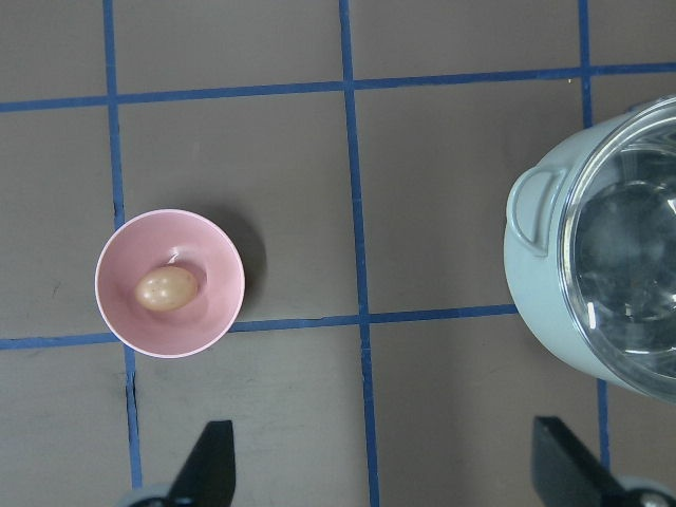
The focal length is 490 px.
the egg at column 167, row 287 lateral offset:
left by 17.9 cm
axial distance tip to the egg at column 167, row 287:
30.8 cm
